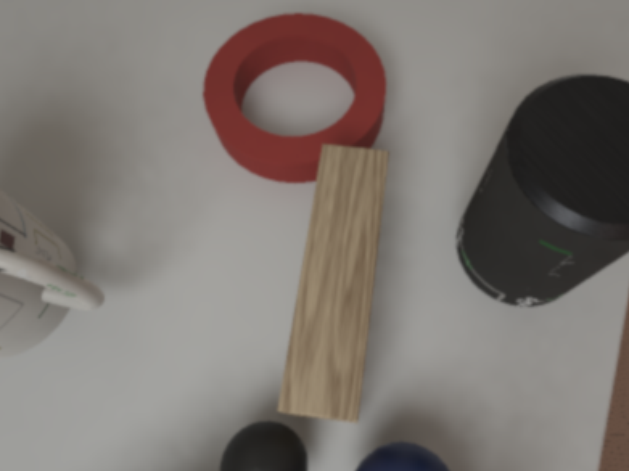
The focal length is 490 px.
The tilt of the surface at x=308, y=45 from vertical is 0 deg.
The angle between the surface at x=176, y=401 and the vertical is 90 deg.
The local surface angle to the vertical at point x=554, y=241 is 0 deg.
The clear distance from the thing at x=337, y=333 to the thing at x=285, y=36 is 0.5 cm.
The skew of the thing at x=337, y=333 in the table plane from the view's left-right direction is 81 deg.
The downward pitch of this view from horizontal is 67 deg.
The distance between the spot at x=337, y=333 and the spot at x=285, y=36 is 20.1 cm.
